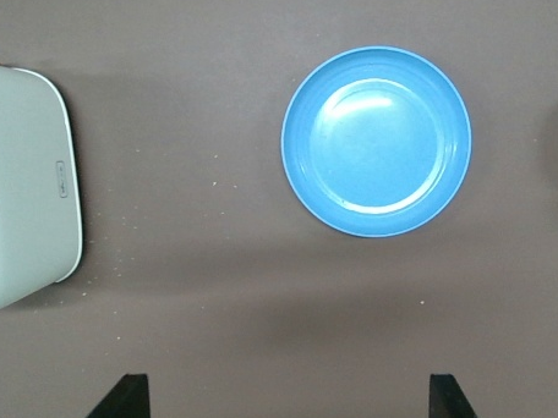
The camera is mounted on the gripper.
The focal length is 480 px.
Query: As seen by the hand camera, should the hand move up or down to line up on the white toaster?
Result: up
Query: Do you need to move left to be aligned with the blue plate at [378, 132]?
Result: no
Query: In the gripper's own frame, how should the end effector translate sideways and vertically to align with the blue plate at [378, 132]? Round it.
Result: right: 7 cm and up: 11 cm
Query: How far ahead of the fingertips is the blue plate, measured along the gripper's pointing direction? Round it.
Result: 35 cm
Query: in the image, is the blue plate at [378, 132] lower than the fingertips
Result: no
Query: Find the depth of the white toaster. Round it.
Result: 39 cm
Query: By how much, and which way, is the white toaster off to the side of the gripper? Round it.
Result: left: 25 cm
